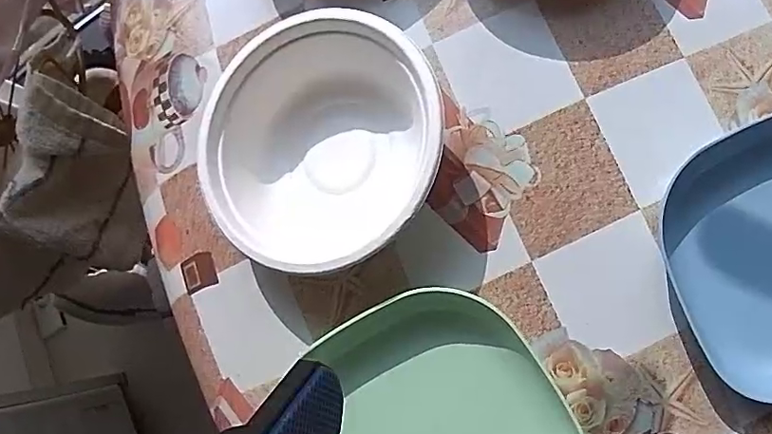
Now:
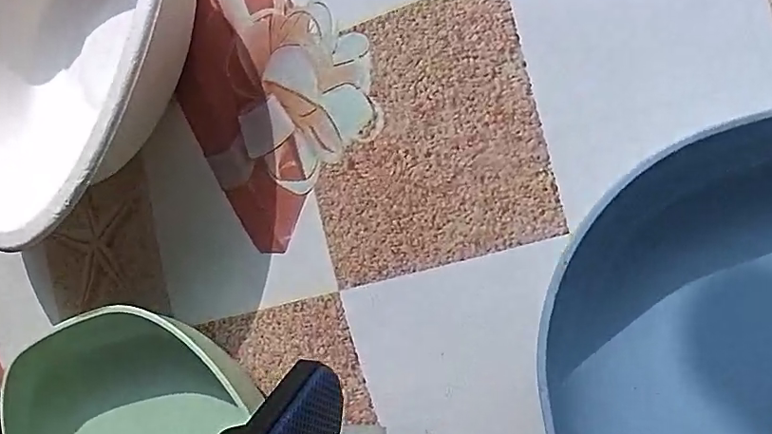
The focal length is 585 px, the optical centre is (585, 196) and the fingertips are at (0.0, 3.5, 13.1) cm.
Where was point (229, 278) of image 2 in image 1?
[458, 272]
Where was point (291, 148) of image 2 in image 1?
[490, 196]
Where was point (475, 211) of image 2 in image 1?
[595, 208]
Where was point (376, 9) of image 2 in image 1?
[524, 122]
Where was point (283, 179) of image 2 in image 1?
[489, 212]
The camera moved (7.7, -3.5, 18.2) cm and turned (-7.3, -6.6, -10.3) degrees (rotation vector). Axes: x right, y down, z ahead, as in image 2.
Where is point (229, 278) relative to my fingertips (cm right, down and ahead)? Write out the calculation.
Match in image 1: (458, 272)
Lens distortion: too large to triangulate
Depth by eye ≈ 15.7 cm
Right of the camera ≈ -11.1 cm
Down from the camera ≈ 2.5 cm
From the fingertips = (right, down, depth) - fingertips = (-11.1, 2.5, 15.7) - (0.0, 3.5, 13.1) = (-11.1, -1.0, 2.6) cm
Between the fingers? no
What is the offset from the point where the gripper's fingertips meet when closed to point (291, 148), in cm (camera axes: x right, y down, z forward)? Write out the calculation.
Match in image 1: (490, 196)
Lens distortion: too large to triangulate
Depth by eye ≈ 15.8 cm
Right of the camera ≈ -8.8 cm
Down from the camera ≈ -1.4 cm
From the fingertips = (right, down, depth) - fingertips = (-8.8, -1.4, 15.8) - (0.0, 3.5, 13.1) = (-8.8, -4.9, 2.7) cm
Between the fingers? no
